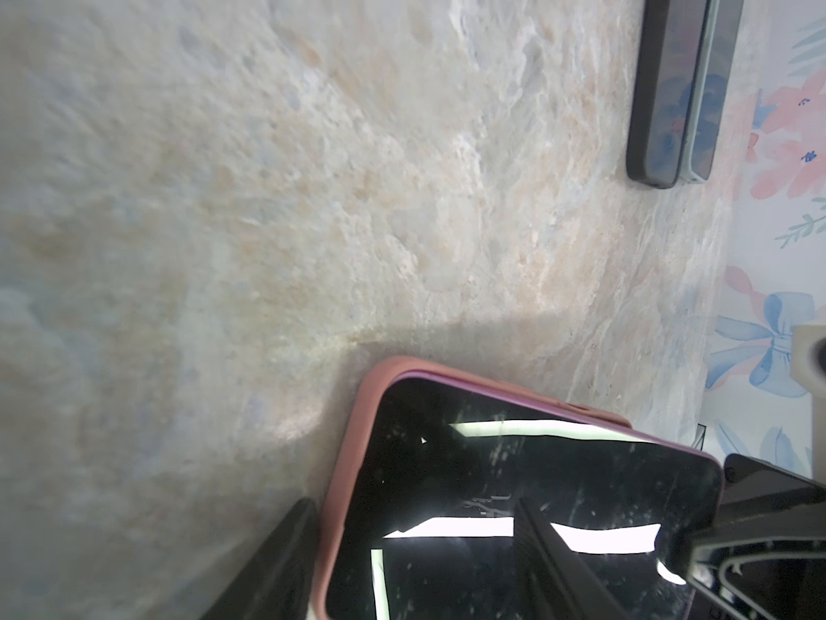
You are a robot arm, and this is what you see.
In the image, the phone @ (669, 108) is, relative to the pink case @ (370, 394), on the right.
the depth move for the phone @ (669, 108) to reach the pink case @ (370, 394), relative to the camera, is closer
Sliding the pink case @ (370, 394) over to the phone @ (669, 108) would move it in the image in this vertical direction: up.
